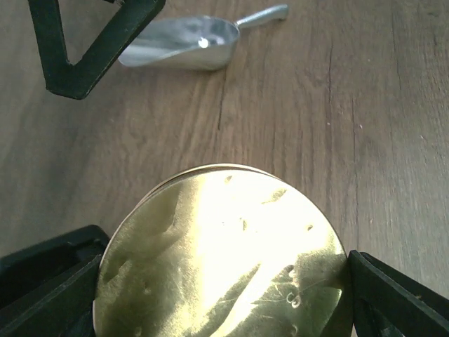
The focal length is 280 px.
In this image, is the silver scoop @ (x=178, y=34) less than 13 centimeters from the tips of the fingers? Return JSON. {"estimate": false}
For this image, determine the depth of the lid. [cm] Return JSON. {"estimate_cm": 8.3}
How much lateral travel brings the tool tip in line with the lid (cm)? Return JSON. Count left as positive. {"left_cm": 0.1}
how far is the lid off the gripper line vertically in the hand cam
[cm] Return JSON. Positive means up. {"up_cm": 1.4}
